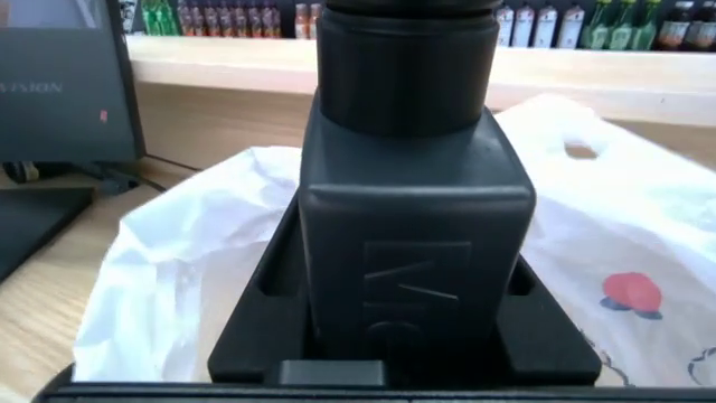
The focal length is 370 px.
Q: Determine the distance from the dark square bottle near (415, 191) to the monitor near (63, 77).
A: About 13.4 in
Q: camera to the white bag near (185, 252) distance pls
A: About 6.9 in
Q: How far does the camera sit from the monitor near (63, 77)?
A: About 11.0 in
